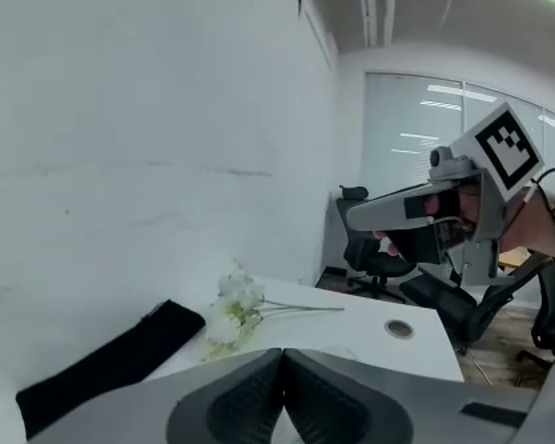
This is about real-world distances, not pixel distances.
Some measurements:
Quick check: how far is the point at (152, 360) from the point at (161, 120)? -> 42.5 cm
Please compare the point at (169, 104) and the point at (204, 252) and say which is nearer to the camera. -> the point at (169, 104)
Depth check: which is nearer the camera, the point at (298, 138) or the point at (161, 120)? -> the point at (161, 120)
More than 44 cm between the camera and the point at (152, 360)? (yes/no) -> no
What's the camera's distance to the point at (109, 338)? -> 25.8 cm
